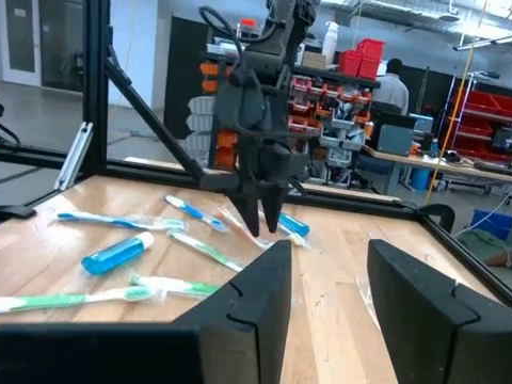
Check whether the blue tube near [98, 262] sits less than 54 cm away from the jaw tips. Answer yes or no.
Yes.
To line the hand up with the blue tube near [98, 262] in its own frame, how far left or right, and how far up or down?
Left by 24.1 cm / down by 15.9 cm.
